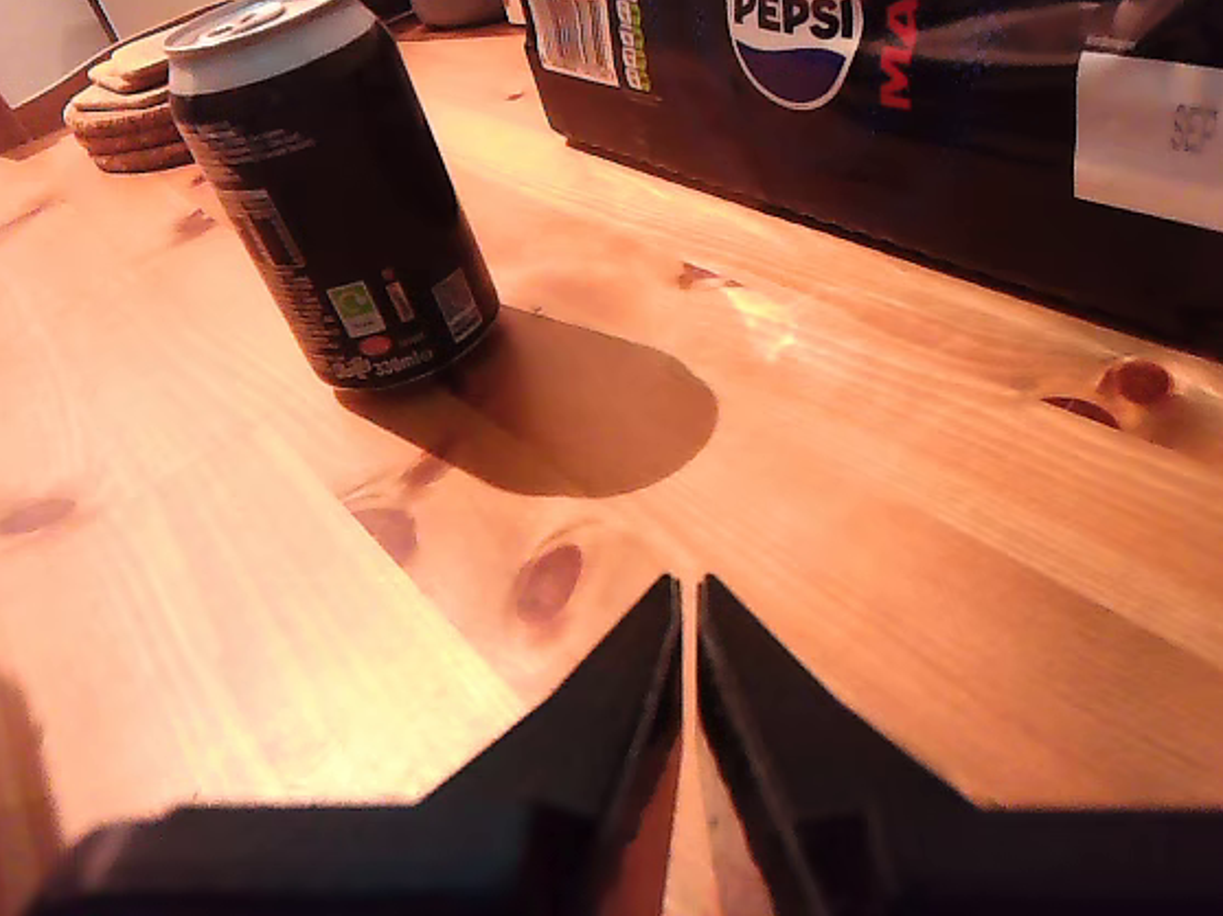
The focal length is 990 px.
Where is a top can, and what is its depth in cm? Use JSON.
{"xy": [250, 40], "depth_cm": 25.5}
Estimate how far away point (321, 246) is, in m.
0.282
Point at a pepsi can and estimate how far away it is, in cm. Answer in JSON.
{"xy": [294, 106], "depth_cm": 26.0}
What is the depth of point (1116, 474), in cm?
21.8
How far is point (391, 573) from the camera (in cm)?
24.9
